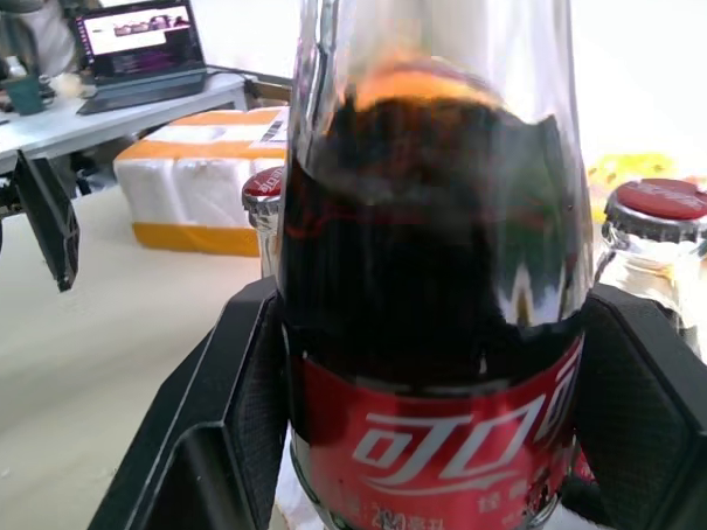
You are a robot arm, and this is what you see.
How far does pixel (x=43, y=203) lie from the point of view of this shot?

about 180 mm

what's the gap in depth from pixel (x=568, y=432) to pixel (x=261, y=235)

about 121 mm

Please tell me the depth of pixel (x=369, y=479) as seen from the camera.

about 66 mm

